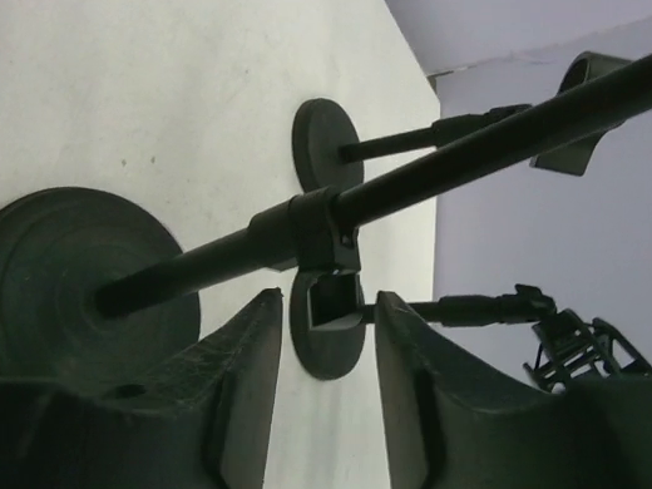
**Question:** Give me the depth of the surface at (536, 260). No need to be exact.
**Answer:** 641 mm.

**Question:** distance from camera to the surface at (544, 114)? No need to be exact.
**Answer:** 114 mm.

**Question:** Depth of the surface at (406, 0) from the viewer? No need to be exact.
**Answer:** 713 mm.

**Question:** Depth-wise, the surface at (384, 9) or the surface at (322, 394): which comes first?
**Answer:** The surface at (322, 394).

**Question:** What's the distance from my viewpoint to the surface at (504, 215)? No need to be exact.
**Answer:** 687 mm.

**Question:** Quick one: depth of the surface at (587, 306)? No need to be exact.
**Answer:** 587 mm.

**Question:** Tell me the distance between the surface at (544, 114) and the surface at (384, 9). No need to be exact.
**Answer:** 597 mm.

